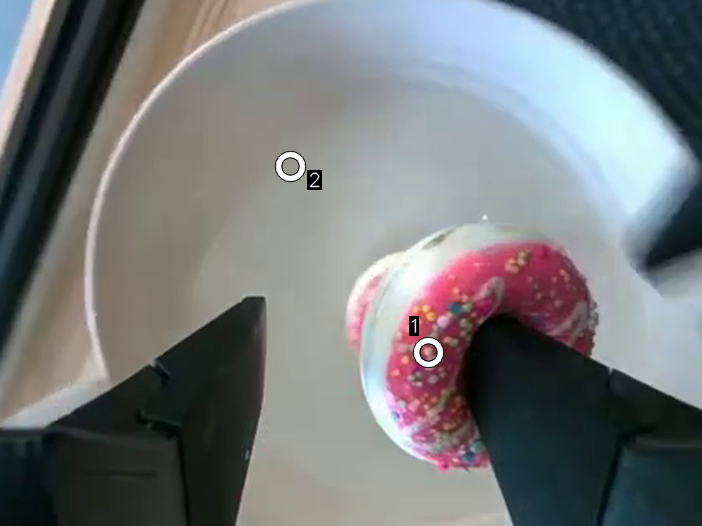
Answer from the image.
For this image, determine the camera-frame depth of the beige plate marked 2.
~179 millimetres
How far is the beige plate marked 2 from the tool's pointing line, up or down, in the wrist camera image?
16 millimetres up
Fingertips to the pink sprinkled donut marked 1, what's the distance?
~25 millimetres
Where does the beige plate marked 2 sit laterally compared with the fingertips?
22 millimetres to the left
